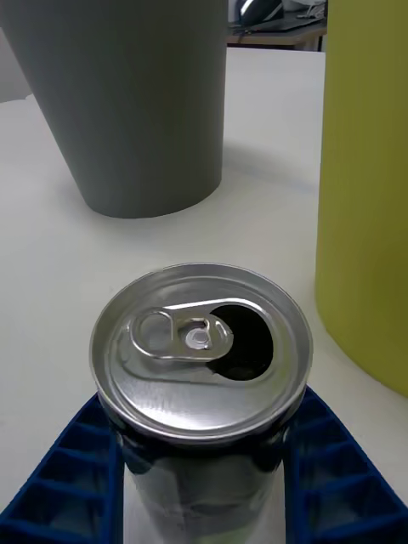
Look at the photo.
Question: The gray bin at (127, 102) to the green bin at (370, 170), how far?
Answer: 194mm

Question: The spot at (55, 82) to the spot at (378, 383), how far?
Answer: 294mm

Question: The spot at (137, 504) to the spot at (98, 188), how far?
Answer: 256mm

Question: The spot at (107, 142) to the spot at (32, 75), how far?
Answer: 73mm

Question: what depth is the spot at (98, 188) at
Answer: 311mm

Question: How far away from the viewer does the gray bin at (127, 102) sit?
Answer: 249mm

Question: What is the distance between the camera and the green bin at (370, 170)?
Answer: 125mm

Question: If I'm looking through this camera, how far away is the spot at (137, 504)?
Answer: 143mm

